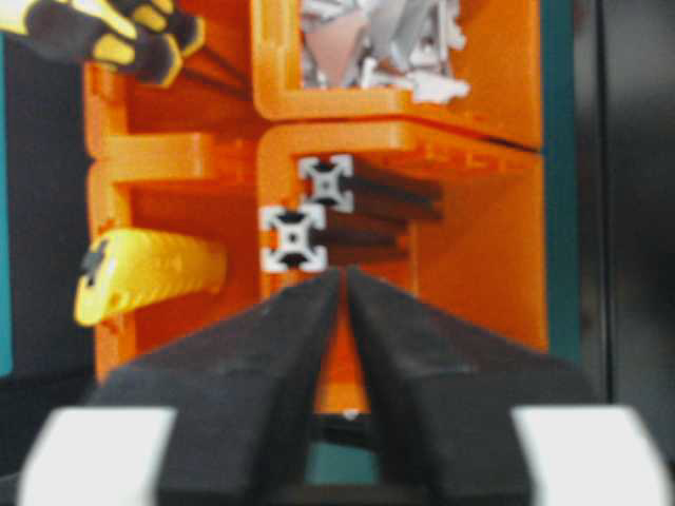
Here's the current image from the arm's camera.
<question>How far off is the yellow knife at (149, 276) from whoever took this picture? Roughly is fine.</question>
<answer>About 29 cm</answer>
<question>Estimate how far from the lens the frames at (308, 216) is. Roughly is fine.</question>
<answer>About 21 cm</answer>
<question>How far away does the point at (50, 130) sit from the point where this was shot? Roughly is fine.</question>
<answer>About 43 cm</answer>
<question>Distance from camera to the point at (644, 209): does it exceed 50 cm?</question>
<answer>No</answer>
